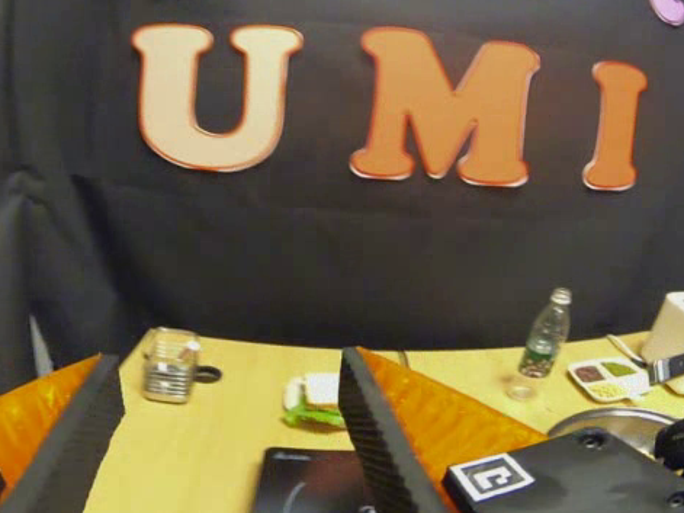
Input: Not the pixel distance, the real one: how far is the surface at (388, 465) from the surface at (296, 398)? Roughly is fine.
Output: 643 mm
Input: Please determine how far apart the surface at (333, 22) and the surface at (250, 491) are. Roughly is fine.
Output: 847 mm
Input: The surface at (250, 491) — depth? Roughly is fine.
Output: 487 mm
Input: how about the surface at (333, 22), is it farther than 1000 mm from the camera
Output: nope
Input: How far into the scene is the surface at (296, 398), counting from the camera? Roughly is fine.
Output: 704 mm
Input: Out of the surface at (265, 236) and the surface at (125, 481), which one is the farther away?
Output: the surface at (265, 236)
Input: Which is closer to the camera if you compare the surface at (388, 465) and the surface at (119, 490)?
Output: the surface at (388, 465)
